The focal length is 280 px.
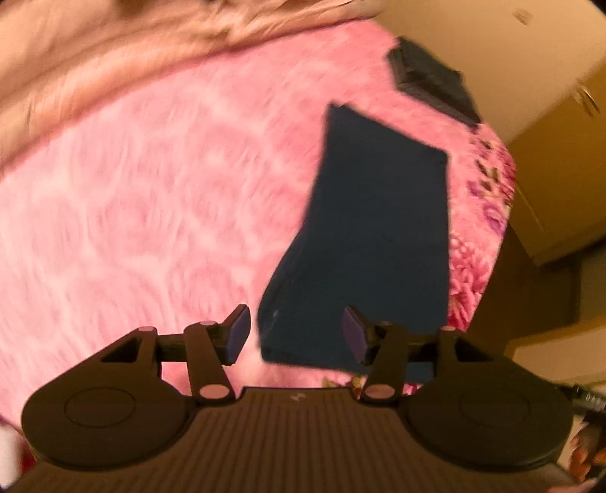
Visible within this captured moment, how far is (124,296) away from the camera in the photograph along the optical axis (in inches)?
11.49

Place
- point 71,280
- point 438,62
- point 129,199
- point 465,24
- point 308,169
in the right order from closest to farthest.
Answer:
1. point 71,280
2. point 129,199
3. point 308,169
4. point 438,62
5. point 465,24

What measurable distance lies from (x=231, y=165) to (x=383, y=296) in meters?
0.296

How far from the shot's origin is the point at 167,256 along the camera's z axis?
0.332 meters

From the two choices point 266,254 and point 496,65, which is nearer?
point 266,254

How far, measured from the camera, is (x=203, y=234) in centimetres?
35.9

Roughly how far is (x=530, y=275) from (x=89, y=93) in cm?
236.2

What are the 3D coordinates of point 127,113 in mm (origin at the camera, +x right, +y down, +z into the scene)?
(-295, -215, 386)

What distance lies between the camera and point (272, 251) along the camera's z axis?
378 mm

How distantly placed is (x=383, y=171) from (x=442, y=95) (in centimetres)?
41.2

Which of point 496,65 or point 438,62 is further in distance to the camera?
point 496,65

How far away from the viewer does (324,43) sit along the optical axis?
656 millimetres

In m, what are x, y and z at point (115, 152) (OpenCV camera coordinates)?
(-0.285, -0.134, 0.357)

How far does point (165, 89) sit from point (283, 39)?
1.203 feet

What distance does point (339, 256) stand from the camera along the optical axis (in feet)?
1.259

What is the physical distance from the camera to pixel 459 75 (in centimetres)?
75.5

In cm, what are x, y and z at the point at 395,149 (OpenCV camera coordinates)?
(18.7, -17.3, 50.2)

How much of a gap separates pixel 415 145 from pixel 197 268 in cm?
47.0

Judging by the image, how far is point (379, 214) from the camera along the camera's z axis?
0.434 metres

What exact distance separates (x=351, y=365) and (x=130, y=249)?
32.2 centimetres

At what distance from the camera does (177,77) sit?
44.4 centimetres

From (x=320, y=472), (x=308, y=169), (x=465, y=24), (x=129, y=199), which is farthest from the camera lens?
(x=465, y=24)

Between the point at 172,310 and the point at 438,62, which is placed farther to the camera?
the point at 438,62
